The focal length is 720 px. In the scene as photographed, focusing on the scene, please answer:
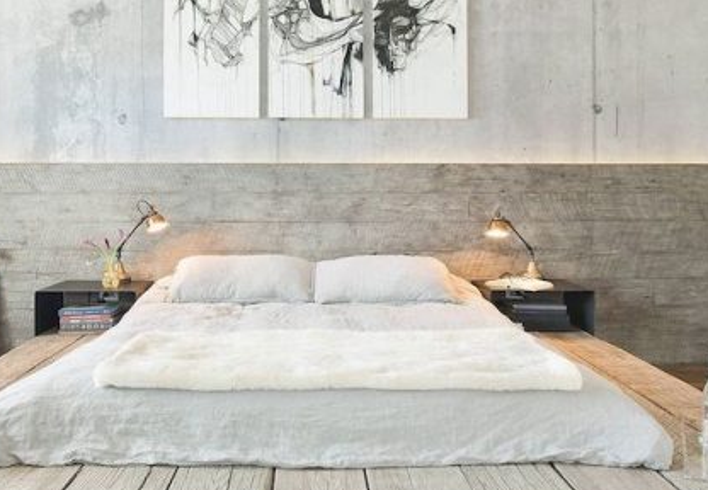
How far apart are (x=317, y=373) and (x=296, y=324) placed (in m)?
0.99

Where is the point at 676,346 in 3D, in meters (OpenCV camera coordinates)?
(1.85, 0.58, 4.32)

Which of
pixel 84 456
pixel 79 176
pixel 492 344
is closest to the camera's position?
pixel 84 456

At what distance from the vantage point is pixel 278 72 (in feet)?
13.6

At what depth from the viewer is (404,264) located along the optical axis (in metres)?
3.70

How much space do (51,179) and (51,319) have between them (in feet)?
2.62

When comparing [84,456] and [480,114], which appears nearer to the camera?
[84,456]

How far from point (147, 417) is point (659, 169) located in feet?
11.1

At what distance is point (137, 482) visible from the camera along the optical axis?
184cm

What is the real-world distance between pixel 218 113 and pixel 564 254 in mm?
2159

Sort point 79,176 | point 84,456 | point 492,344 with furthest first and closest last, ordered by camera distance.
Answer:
1. point 79,176
2. point 492,344
3. point 84,456

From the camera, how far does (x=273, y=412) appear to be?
198cm

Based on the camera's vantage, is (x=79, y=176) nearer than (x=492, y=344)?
No

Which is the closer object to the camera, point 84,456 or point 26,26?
point 84,456

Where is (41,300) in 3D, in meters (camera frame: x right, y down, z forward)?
(-1.68, 0.29, 3.80)

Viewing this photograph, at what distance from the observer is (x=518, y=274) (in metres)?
4.20

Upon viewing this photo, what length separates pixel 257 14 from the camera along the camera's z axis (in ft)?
13.5

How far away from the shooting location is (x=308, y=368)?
6.88 ft

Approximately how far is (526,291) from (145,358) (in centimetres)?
231

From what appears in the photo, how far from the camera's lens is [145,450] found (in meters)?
1.94

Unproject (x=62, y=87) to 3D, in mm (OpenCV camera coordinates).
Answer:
(-1720, -927, 4122)

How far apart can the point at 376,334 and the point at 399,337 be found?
0.09 m

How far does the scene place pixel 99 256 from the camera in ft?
13.4
